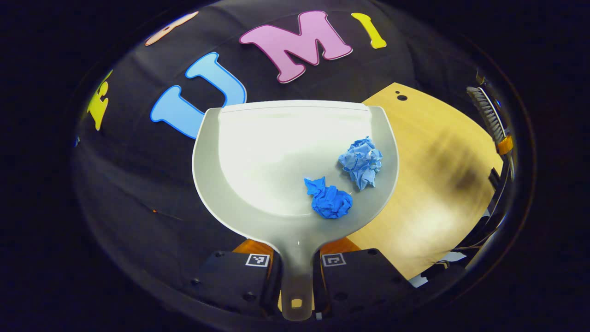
What's the camera depth reading for the surface at (242, 176)? Use inches. 5.1 in
How far back from the lens is the surface at (256, 245)? Use inches. 3.5 in
Camera-wise, the surface at (255, 250) or the surface at (262, 192), which is closer? The surface at (255, 250)
